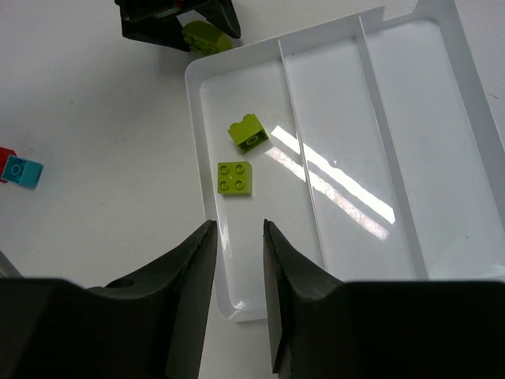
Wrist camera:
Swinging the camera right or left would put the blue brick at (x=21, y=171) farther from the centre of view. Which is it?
Right
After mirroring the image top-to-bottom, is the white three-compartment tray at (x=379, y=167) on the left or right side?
Right
